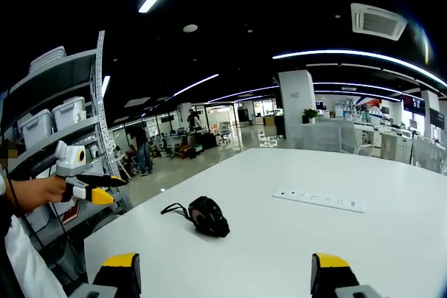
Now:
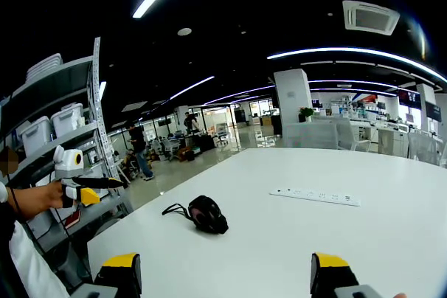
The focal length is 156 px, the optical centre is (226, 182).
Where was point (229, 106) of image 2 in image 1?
[232, 105]
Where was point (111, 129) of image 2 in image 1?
[113, 124]
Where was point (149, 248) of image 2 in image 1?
[148, 247]
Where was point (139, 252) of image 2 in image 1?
[138, 252]
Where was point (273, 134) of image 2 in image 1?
[276, 134]
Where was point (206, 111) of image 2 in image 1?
[210, 108]
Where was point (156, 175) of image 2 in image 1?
[156, 171]
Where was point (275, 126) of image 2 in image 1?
[278, 126]
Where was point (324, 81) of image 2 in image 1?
[328, 83]
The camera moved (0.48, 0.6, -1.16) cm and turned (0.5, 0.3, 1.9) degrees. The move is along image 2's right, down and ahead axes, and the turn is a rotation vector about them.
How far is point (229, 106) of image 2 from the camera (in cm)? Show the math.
Same point in image 1: (232, 105)
Lens distortion: too large to triangulate
Depth by eye ≈ 534.3 cm
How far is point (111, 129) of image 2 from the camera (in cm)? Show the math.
Same point in image 1: (113, 124)
Lens distortion: too large to triangulate
Depth by eye ≈ 479.6 cm
